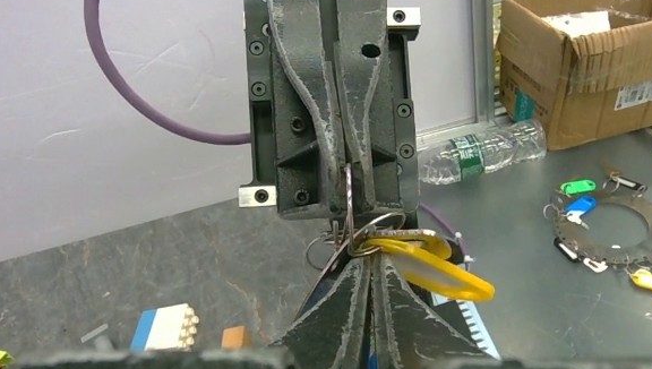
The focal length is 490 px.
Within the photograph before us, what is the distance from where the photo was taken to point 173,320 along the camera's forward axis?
1.928ft

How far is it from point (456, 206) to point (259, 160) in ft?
1.658

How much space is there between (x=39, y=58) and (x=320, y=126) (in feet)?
2.269

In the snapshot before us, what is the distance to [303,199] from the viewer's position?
0.668ft

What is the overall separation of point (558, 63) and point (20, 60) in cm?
72.6

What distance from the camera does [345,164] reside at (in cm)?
13.9

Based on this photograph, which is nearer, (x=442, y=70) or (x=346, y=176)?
(x=346, y=176)

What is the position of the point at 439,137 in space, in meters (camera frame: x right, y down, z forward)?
(0.197, -0.081, 0.832)

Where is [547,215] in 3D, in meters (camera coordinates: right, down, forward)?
(0.295, 0.041, 0.624)

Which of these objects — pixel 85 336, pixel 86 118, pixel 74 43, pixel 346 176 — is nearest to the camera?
pixel 346 176

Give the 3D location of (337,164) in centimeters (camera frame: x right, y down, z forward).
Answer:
(0.4, -0.6, 14.0)

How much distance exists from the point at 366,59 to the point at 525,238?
1.626 ft

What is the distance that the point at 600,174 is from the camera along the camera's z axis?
66.3cm

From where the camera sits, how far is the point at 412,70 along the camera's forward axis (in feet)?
2.587

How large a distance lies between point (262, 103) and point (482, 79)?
67.4 centimetres

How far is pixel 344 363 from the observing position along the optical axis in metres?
0.071

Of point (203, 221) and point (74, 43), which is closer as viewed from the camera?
point (74, 43)

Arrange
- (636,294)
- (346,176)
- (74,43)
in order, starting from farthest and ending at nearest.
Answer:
(74,43) → (636,294) → (346,176)

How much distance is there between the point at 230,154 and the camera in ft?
2.714

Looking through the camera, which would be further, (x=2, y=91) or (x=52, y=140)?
(x=52, y=140)

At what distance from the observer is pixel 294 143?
0.203 meters

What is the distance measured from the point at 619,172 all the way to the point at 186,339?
0.614 m

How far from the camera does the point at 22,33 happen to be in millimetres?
688
